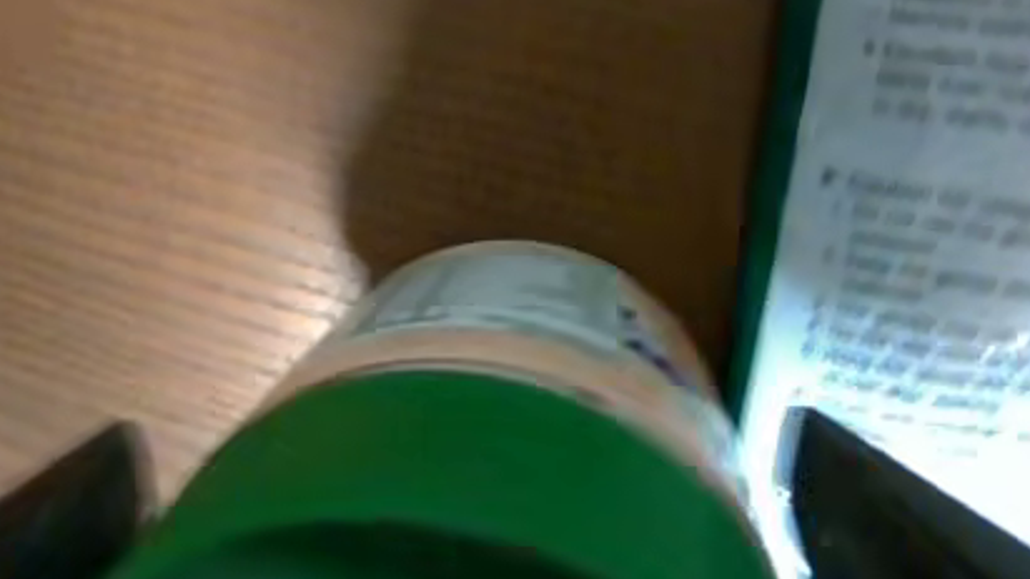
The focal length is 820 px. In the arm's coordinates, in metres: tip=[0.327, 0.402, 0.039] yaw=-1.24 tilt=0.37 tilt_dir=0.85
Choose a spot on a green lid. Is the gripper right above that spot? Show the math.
Green lid: pixel (482, 482)
Where the gripper would land: (498, 372)
Gap right in the picture ≈ 0.010 m
Gap up in the picture ≈ 0.019 m, ignoring height (the point only appears below the landing spot because of the viewpoint)
Picture right, in the arm's axes = (cos(yaw), sin(yaw)) = (cos(-1.24), sin(-1.24)) = (0.325, -0.946)
Picture up, in the arm's axes = (-sin(yaw), cos(yaw)) = (0.946, 0.325)
Move = gap right · picture right + gap up · picture up = 0.010 · (0.325, -0.946) + 0.019 · (0.946, 0.325) = (0.021, -0.003) m
Goal = tip + move = (0.327, 0.402) + (0.021, -0.003) = (0.348, 0.399) m
Distance to move = √(0.021² + (-0.003)²) = 0.021 m
Lined up (within 0.02 m)? 0.021 ≥ 0.02, so no
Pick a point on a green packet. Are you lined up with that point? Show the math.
Green packet: pixel (1011, 121)
Where the gripper would land: (498, 372)
Gap right in the picture ≈ 0.069 m
Gap up in the picture ≈ 0.043 m
Picture right, in the arm's axes = (cos(yaw), sin(yaw)) = (cos(-1.24), sin(-1.24)) = (0.325, -0.946)
Picture up, in the arm's axes = (-sin(yaw), cos(yaw)) = (0.946, 0.325)
Move = gap right · picture right + gap up · picture up = 0.069 · (0.325, -0.946) + 0.043 · (0.946, 0.325) = (0.063, -0.051) m
Goal = tip + move = (0.327, 0.402) + (0.063, -0.051) = (0.390, 0.351) m
Distance to move = √(0.063² + (-0.051)²) = 0.081 m
Lined up (within 0.02 m)? 0.081 ≥ 0.02, so no
